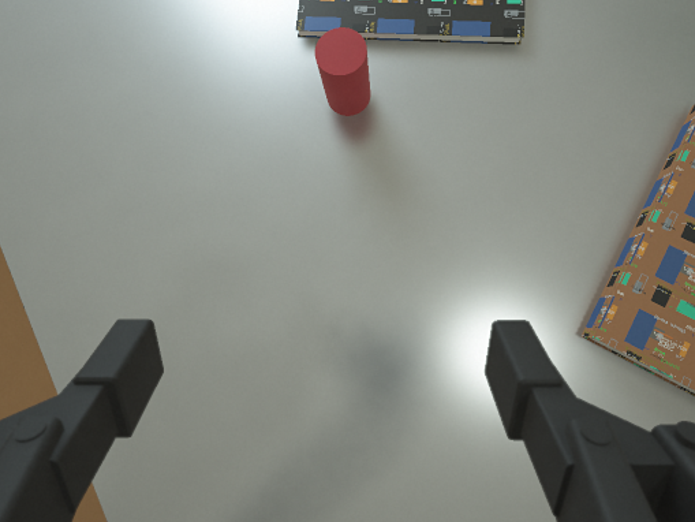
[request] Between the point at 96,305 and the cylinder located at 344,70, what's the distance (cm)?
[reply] Roughly 30.2 cm in a straight line.
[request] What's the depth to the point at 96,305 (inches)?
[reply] 17.2 in, roughly.
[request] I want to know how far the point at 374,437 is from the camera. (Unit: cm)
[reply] That's 40.1 cm.
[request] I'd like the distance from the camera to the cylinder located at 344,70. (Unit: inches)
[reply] Somewhere near 14.4 in.
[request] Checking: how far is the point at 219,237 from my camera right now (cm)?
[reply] About 43.5 cm.
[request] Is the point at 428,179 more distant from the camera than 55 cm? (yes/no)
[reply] no
